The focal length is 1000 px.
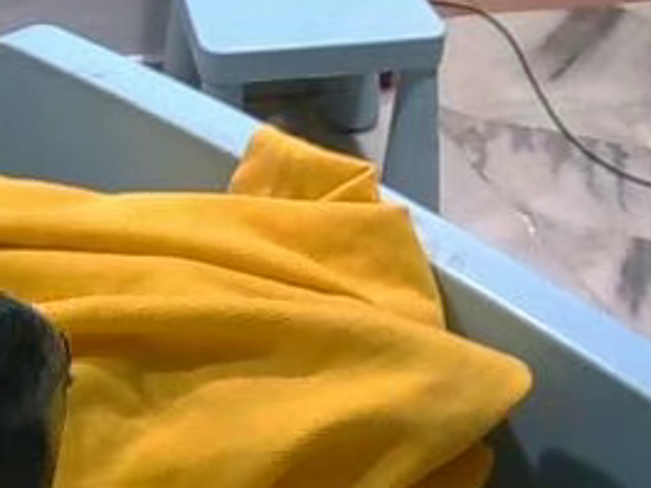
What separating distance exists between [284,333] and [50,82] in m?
0.214

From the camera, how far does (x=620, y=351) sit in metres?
0.333

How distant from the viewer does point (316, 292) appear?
0.303 m

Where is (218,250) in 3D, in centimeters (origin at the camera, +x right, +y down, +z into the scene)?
(-3.2, 0.2, 29.3)

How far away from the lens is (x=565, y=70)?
1.619 m

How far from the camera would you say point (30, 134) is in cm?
44.0

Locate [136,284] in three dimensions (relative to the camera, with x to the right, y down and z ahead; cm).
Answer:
(-5.1, 1.2, 27.0)

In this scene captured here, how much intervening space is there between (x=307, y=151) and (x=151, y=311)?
4.73 inches

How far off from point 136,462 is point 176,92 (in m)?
0.200

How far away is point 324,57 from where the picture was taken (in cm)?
111.8

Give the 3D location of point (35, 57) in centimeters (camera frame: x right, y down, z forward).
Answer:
(-12.2, -7.7, 42.6)

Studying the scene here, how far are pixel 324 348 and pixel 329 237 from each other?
0.075 meters

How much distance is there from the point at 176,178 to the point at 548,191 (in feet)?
3.498

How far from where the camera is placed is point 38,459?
0.092 meters

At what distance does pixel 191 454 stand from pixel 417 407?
0.058 meters

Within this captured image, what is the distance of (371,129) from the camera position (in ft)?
4.753

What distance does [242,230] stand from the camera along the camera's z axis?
31.6cm

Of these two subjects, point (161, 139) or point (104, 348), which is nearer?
point (104, 348)

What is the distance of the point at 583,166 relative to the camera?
144.2 cm
